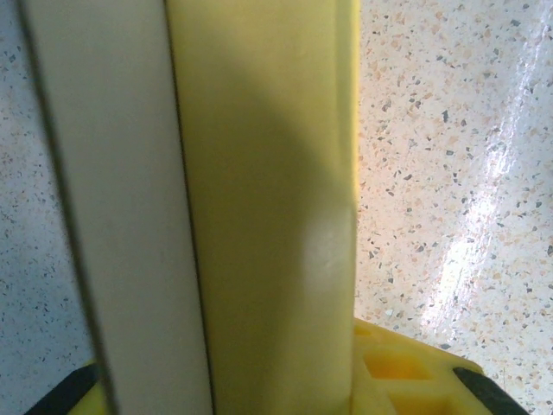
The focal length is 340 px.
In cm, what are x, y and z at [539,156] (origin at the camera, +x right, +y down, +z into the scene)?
(12.6, -2.4, 16.0)

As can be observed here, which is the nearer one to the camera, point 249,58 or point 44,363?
point 249,58

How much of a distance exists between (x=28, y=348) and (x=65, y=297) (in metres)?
0.055

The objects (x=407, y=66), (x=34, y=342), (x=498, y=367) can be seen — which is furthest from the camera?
(x=34, y=342)

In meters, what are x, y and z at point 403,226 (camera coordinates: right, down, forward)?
(0.067, 0.010, 0.177)

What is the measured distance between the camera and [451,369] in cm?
6.2

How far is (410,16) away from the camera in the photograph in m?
0.158

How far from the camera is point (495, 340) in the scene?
180 mm

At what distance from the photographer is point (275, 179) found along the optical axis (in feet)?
0.170

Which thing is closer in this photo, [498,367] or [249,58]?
[249,58]

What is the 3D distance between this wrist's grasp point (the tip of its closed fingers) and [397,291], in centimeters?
11.3

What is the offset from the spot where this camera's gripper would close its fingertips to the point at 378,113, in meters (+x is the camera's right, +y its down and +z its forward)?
(0.050, -0.081, 0.075)

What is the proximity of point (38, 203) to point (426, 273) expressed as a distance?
9.35 inches

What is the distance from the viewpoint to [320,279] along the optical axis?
5.5 centimetres

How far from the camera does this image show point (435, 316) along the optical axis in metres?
0.183

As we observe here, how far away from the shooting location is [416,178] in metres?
0.171

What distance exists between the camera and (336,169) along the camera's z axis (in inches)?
2.04

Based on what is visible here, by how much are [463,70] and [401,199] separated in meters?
0.067

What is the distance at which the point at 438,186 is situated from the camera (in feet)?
0.558

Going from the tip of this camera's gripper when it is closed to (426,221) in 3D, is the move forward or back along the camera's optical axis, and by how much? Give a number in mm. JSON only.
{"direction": "forward", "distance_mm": 81}

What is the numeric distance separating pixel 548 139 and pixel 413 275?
9.1 cm

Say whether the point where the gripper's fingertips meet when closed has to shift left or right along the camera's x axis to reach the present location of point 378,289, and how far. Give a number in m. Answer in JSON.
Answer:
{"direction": "right", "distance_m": 0.055}

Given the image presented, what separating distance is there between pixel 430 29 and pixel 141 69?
6.24 inches

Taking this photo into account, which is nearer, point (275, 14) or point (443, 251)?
point (275, 14)

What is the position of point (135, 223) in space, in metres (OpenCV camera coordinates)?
(-0.019, 0.002, 0.045)

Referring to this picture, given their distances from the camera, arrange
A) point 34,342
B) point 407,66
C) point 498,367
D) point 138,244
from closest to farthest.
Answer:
point 138,244 < point 407,66 < point 498,367 < point 34,342

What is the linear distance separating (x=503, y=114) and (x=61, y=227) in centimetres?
25.8
